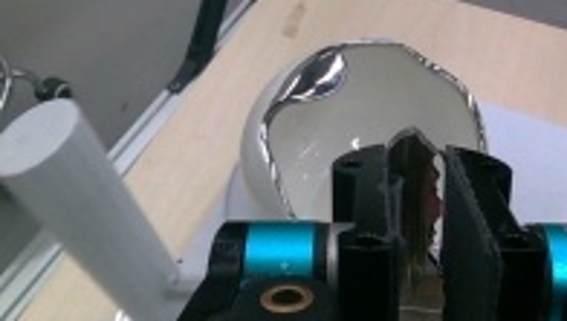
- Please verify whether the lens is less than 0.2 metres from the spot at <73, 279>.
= No.
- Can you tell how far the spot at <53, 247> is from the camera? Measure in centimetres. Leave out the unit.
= 117.7
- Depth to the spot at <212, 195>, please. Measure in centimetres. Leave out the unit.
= 44.3
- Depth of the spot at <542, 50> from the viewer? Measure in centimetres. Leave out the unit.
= 49.0
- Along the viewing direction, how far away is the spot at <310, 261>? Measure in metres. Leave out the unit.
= 0.084
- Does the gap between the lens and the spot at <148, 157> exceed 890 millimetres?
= No.
